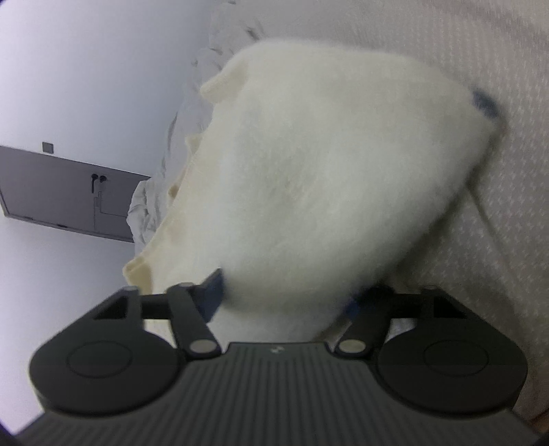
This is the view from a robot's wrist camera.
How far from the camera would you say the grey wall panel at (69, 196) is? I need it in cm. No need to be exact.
Looks like 145 cm.
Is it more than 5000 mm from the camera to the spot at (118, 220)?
no
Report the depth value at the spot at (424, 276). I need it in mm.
The spot at (424, 276) sits about 104 mm away.
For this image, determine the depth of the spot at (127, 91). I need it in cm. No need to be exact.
About 102 cm.
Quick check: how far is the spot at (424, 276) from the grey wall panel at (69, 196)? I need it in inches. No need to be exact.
Roughly 85 in.
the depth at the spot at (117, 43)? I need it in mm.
It's roughly 794 mm from the lens.
